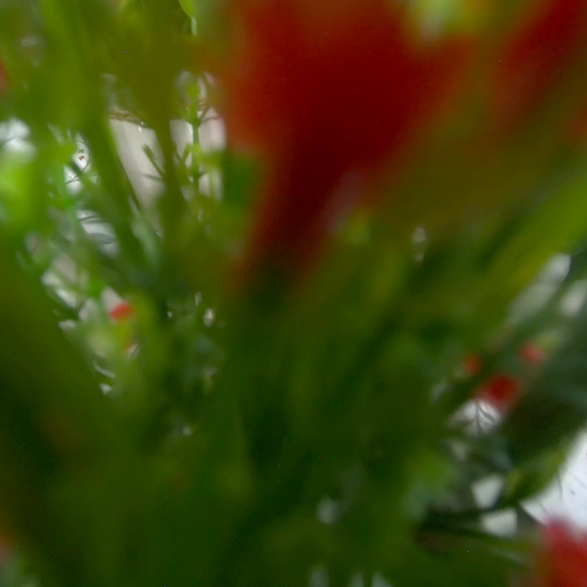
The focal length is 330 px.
- To line the hand up with the red plant at column 577, row 559, how far left or right, and how far up or down? Don't use digits.
- One hundred four millimetres to the right and forty-five millimetres down.
